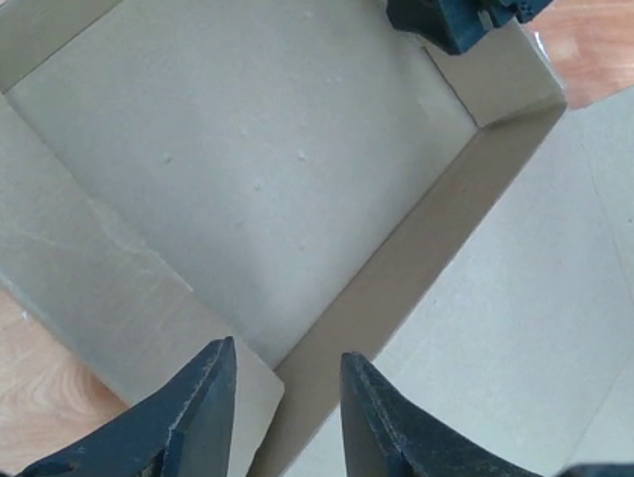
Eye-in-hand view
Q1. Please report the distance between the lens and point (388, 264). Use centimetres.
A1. 30.9 centimetres

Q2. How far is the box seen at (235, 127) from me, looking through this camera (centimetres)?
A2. 29.9 centimetres

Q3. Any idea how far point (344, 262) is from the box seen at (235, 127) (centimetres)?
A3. 8.9 centimetres

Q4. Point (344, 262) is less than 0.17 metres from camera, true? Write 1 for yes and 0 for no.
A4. 0

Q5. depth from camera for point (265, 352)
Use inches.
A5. 11.4 inches

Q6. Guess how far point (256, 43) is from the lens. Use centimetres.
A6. 31.1 centimetres

